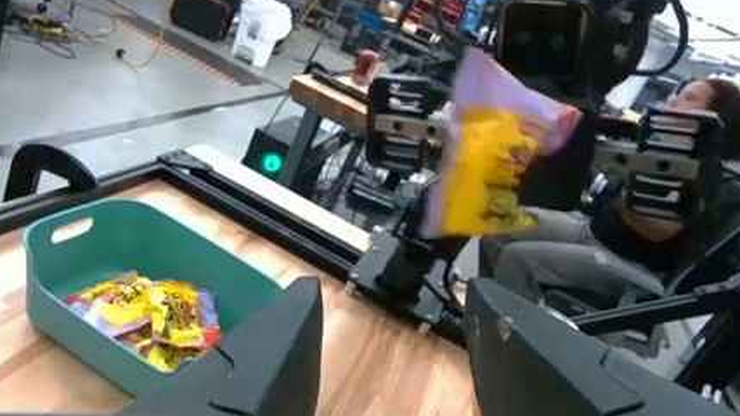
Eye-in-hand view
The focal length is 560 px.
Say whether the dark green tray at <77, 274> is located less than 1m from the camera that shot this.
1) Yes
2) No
1
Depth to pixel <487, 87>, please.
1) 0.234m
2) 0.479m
1
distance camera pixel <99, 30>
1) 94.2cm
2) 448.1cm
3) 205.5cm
2
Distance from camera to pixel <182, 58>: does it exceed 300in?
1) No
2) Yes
1
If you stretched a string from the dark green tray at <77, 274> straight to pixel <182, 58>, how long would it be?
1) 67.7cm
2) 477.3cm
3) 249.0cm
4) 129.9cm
2
